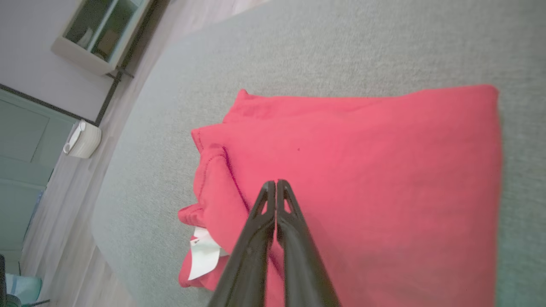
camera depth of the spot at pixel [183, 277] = 17.9 centimetres
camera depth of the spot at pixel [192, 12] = 141.7 centimetres
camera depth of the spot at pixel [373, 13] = 17.1 centimetres
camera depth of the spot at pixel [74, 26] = 143.5 centimetres
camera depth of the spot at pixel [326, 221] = 12.1 centimetres
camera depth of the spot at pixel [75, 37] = 145.3 centimetres
